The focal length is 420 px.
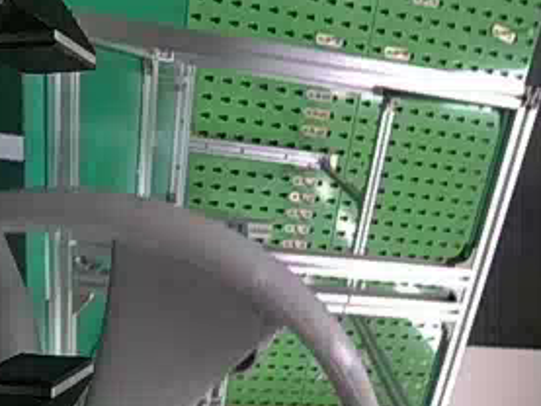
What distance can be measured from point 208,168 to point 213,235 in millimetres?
1088

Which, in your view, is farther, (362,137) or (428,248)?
(428,248)

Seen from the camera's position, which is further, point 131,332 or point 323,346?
point 131,332

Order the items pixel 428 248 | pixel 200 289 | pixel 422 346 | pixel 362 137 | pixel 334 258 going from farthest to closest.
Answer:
1. pixel 422 346
2. pixel 428 248
3. pixel 362 137
4. pixel 334 258
5. pixel 200 289

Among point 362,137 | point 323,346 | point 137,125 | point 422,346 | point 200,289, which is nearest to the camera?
point 323,346

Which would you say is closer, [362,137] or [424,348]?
[362,137]

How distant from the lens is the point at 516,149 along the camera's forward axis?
40.1 centimetres

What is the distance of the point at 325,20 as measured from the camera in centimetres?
114.9

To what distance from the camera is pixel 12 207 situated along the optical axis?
0.528 feet

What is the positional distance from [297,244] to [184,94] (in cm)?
55.4

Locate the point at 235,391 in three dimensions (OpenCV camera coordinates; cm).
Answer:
(-12.0, 65.2, 144.6)

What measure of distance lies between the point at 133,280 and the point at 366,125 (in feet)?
3.717

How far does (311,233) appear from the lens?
1.310m

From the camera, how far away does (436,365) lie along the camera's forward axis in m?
0.478

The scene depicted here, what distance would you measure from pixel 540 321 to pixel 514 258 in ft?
1.061

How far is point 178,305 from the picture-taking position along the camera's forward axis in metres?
0.187

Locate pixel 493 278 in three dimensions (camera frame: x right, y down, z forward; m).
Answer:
(0.811, 0.274, 1.487)

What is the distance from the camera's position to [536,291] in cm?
153.1

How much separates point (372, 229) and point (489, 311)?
0.633 meters

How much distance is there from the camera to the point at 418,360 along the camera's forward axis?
147.4 cm

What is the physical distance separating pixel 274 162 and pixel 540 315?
3.976 ft

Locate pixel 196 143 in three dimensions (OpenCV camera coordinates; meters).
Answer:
(-0.204, -0.165, 1.184)

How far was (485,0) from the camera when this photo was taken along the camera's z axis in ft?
3.819
